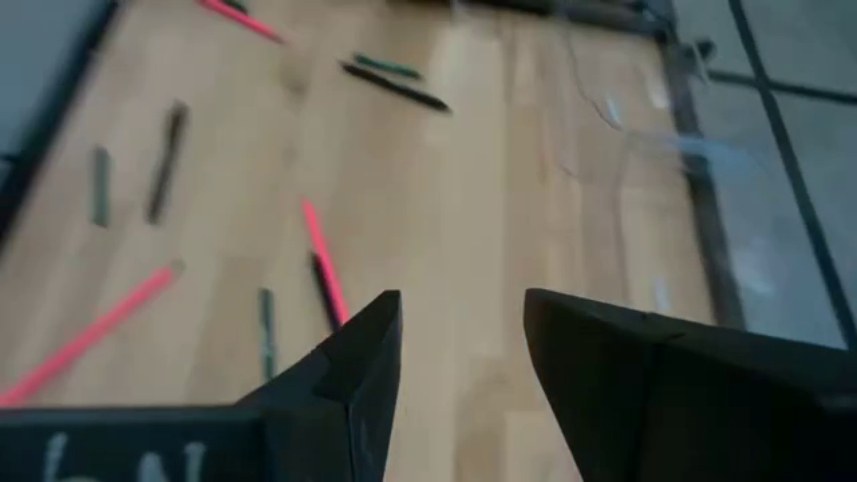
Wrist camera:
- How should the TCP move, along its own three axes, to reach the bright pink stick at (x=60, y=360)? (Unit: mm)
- Left 321 millimetres; down 167 millimetres; forward 206 millimetres
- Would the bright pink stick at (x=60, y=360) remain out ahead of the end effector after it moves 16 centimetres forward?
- Yes
